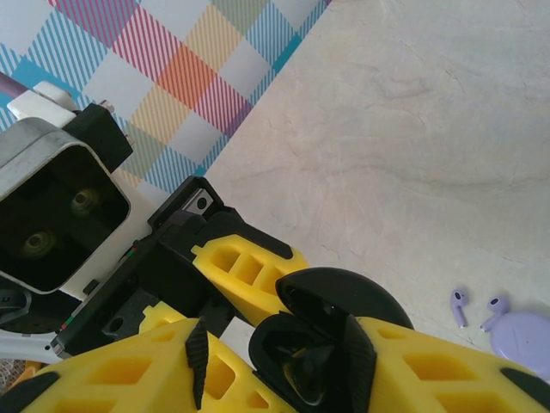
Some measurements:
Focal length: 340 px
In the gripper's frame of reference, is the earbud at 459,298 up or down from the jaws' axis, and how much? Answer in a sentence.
You'd move 13.2 cm down.

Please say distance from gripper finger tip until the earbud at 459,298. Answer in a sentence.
I'd put it at 26.9 cm.

